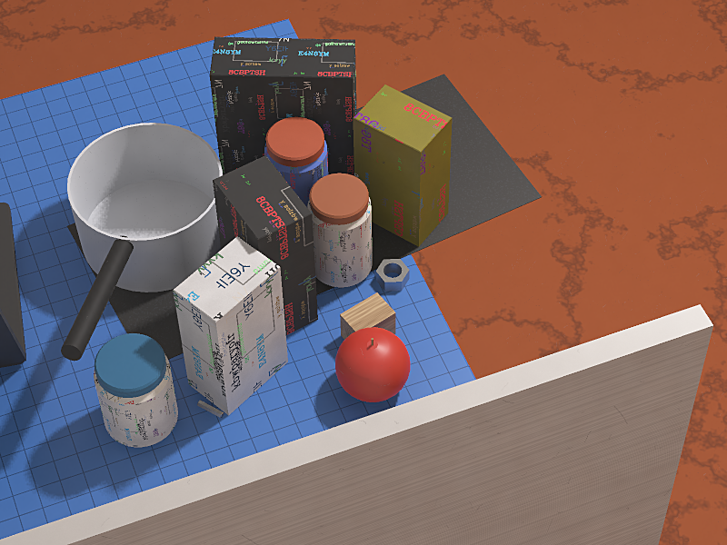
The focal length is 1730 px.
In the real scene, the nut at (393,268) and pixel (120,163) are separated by 34 centimeters, point to point.
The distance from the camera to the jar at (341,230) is 183 centimeters.
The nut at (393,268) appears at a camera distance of 192 centimeters.
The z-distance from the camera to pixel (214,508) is 116 centimeters.
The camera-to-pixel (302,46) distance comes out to 186 centimeters.
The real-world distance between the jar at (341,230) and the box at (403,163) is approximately 10 centimeters.
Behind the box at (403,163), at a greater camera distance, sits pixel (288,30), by 31 centimeters.
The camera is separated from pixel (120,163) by 197 centimeters.
